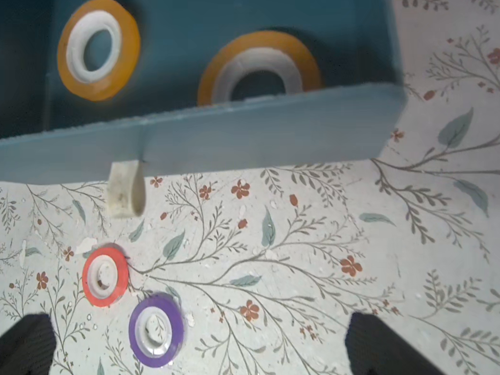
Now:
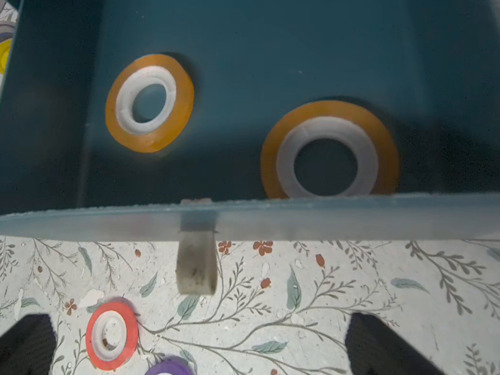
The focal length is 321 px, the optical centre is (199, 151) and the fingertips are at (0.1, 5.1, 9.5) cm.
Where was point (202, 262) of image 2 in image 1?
[127, 187]
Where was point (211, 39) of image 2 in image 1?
out of view
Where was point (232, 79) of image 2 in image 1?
[179, 18]
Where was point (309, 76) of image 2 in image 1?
[252, 9]
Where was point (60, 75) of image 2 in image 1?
[16, 26]
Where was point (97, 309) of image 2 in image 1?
[91, 254]
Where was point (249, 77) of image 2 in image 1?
[195, 15]
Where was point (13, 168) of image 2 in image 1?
out of view
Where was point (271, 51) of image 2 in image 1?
out of view
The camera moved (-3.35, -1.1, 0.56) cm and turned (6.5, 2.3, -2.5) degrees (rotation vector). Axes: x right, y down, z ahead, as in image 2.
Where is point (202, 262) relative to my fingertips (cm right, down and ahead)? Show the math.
Match in image 1: (127, 187)
Lens distortion: small
Corrected for the turn = (127, 187) rotated by (-6.5, -2.3, 2.5) degrees = (109, 221)
Parallax in x = 109 − 202 = -93 px
Pixels from centre = 109 − 199 = -90 px
Depth = (focal length × move right − pixels from centre × move ahead) ÷ parallax = (321 × (-3.35) − (-90) × 0.56) ÷ (-93) = (-1075.35 − (-50.4)) ÷ (-93) = -1024.95 ÷ (-93) = 11.0 cm
Right of the camera ≈ 0.1 cm
Down from the camera ≈ 3.6 cm
Offset = (right, down, depth) − fingertips = (0.1, 3.6, 11.0) − (0.1, 5.1, 9.5) = (0.0, -1.5, 1.5) cm
Between the fingers? no
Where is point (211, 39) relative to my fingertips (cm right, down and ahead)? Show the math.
Match in image 1: out of view, so can't triangulate
Depth ≈ 18.7 cm
Right of the camera ≈ 0.7 cm
Down from the camera ≈ -6.1 cm
Offset = (right, down, depth) − fingertips = (0.7, -6.1, 18.7) − (0.1, 5.1, 9.5) = (0.6, -11.2, 9.2) cm
Between the fingers? no
